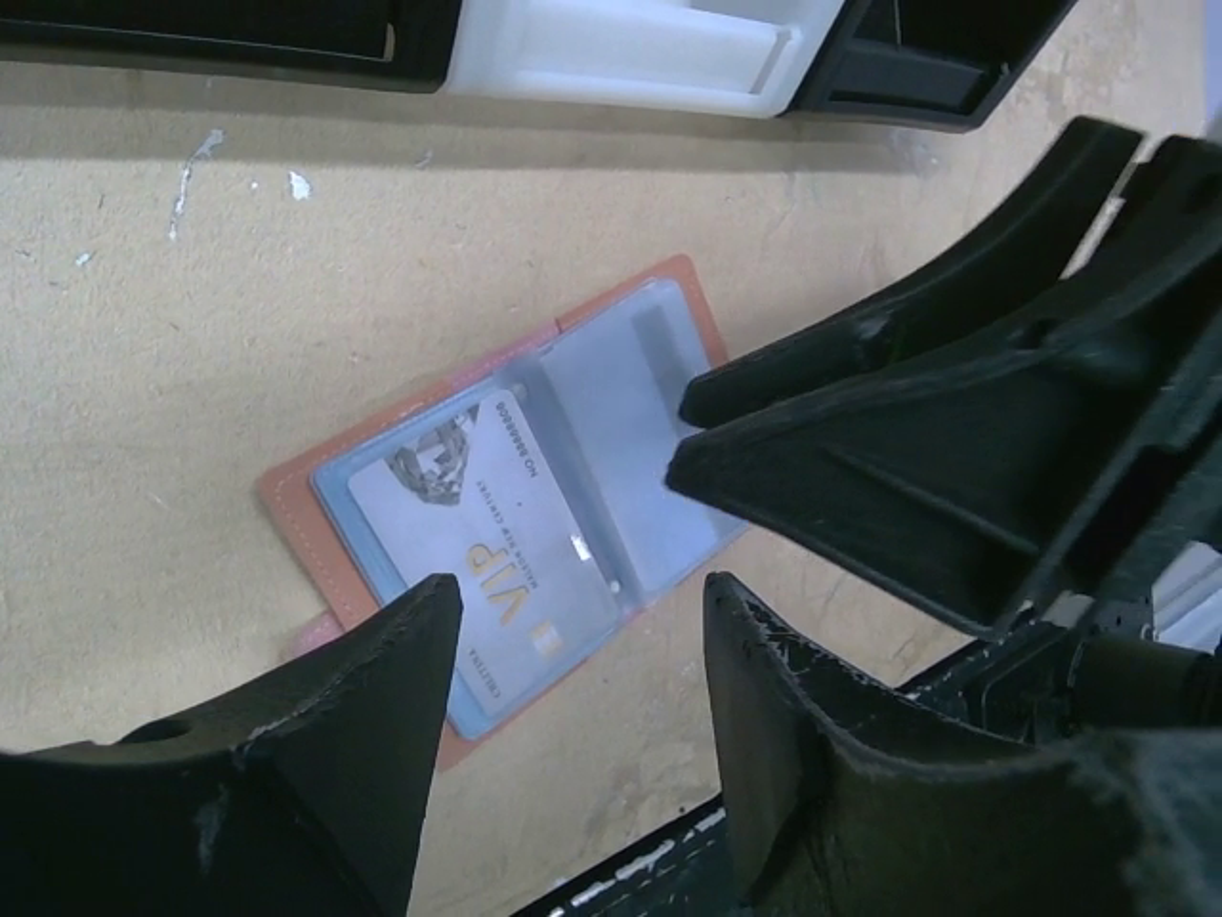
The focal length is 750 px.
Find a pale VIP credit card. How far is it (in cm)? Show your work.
Position in the image: (464, 501)
Edge pixels: (426, 434), (564, 670)
Apparent size = √((564 - 426)² + (670 - 434)²) = 273 px
Actual size ≈ 8.9 cm
Depth = focal length · actual size / apparent size = 750 · 8.9 / 273 = 24.5 cm
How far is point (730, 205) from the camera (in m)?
0.28
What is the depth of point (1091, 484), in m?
0.14
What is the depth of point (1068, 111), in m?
0.41
